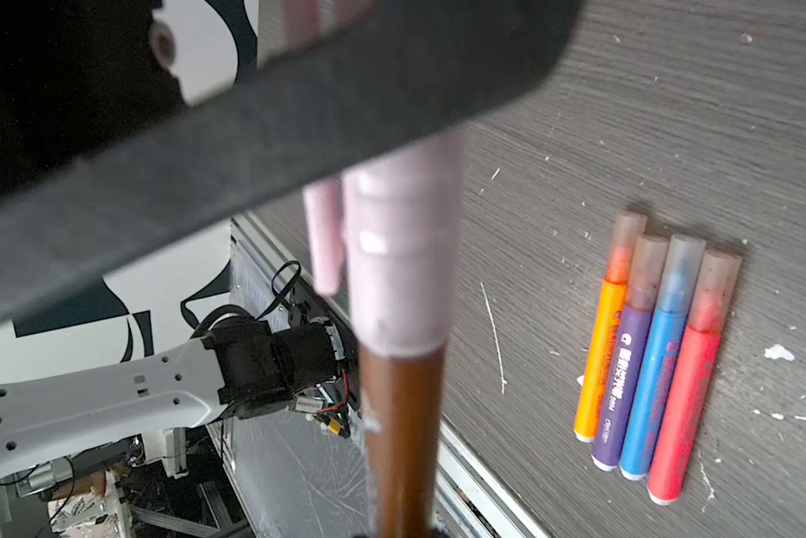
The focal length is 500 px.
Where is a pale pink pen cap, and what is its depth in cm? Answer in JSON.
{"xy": [720, 263], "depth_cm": 23.1}
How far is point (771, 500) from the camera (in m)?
0.240
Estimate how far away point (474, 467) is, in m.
0.409
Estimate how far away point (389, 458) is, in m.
0.071
